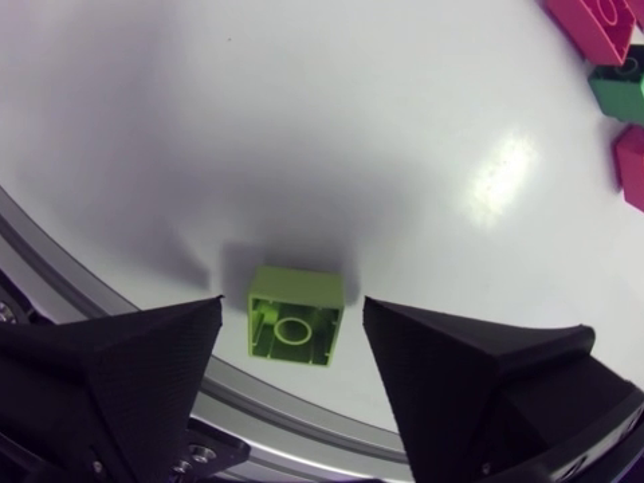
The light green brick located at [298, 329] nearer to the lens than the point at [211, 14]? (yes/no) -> no
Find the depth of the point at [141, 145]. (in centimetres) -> 9.6 centimetres
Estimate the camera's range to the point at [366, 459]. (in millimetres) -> 142 millimetres
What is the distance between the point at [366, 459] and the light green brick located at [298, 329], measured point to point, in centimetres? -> 10.5 centimetres
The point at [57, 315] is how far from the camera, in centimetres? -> 9.4 centimetres
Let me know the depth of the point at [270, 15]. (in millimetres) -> 77 millimetres
